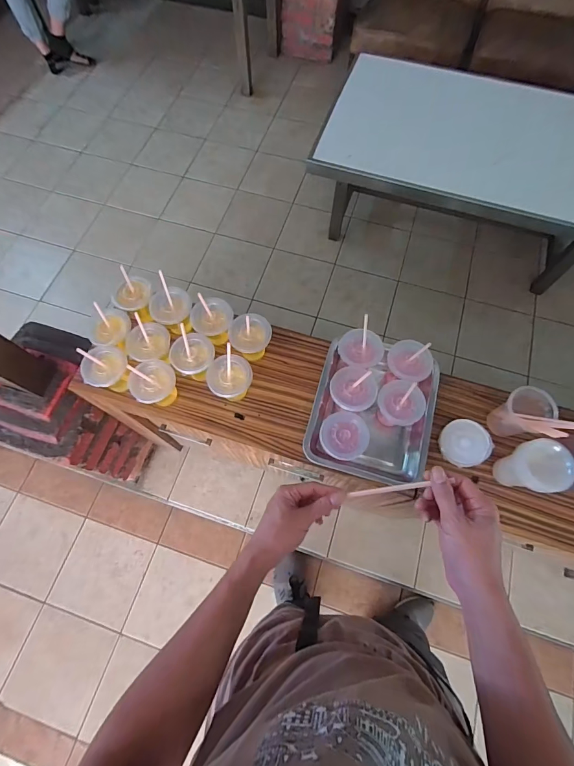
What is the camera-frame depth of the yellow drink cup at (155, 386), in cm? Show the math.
Opposite edges: (127, 383), (176, 383)
Physical size across the view ~ 10.3 cm
Size in pixels = 176 - 127 = 49 px
Focal length ~ 360 px
Distance = focal length * physical size / size in pixels = 360 * 10.3 / 49 = 75.7 cm
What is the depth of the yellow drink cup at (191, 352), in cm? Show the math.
Opposite edges: (200, 334), (181, 375)
Physical size across the view ~ 9.4 cm
Size in pixels = sqrt((200 - 181)**2 + (375 - 334)**2) = 45 px
Distance = focal length * physical size / size in pixels = 360 * 9.4 / 45 = 75.2 cm
